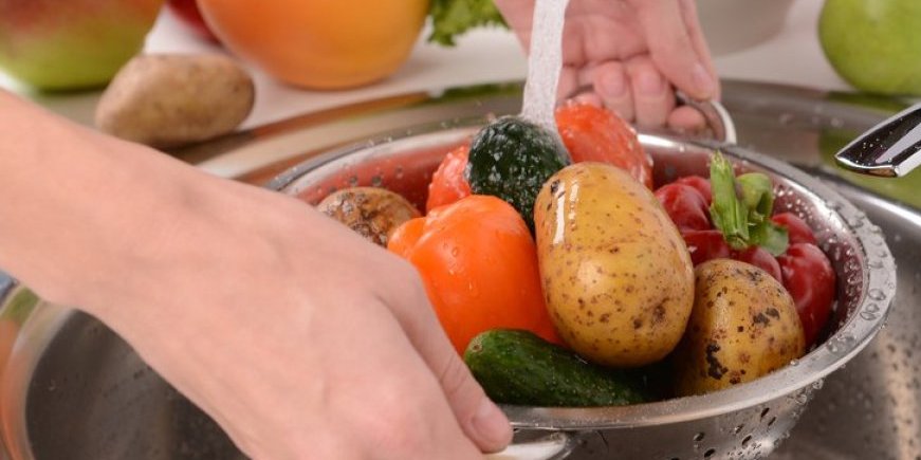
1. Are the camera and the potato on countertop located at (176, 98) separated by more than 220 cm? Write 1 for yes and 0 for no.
0
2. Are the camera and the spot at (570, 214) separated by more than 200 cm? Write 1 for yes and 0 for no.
0
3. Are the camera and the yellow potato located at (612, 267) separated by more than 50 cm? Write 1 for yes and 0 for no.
1
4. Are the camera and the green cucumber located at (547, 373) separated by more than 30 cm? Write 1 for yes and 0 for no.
1
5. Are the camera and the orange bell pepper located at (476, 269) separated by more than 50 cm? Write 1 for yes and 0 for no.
1
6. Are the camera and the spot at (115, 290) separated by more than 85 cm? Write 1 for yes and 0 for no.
0
